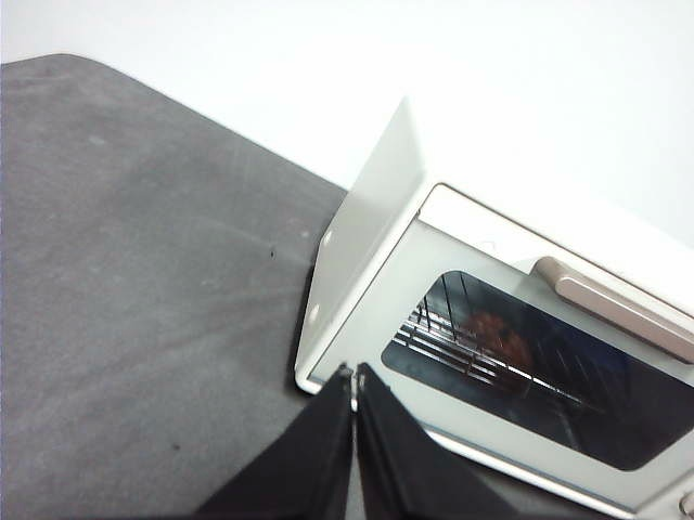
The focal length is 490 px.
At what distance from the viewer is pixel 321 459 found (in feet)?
0.269

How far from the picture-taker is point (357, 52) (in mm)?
631

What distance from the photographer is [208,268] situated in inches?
16.93

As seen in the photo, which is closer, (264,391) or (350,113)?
(264,391)

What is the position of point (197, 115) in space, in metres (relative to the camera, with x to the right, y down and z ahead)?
(-0.216, -0.200, 0.677)

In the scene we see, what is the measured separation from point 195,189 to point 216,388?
0.260m

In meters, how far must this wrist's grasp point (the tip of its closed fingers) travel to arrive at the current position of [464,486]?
0.056

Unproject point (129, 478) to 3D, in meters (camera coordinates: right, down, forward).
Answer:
(-0.119, 0.115, 0.261)

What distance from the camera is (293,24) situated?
620 mm

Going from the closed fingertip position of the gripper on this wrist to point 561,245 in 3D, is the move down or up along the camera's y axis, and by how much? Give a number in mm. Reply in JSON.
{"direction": "up", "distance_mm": 38}

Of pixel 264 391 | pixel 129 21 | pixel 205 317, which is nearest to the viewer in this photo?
pixel 264 391

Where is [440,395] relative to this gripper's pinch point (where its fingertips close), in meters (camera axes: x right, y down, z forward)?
(0.059, 0.065, 0.221)

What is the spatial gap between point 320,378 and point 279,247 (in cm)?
21.7

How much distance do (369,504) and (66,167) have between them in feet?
1.488

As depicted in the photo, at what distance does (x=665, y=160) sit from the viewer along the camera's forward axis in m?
0.664

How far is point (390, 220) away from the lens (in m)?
0.285

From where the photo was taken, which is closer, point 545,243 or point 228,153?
point 545,243

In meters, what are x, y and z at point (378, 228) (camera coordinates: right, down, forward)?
(0.015, -0.020, 0.303)

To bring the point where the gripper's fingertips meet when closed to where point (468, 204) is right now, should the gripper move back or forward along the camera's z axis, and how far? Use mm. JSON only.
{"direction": "forward", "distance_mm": 123}

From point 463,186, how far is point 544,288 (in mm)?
78

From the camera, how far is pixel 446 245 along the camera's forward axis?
0.854 feet

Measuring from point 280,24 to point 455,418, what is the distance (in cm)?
51.8

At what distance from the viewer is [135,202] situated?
0.453 metres

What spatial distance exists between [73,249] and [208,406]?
6.36 inches

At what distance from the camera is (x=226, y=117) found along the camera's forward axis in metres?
0.686

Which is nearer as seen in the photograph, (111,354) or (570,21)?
(111,354)

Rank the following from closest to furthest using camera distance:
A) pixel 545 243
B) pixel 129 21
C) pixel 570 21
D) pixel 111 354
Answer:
1. pixel 545 243
2. pixel 111 354
3. pixel 570 21
4. pixel 129 21
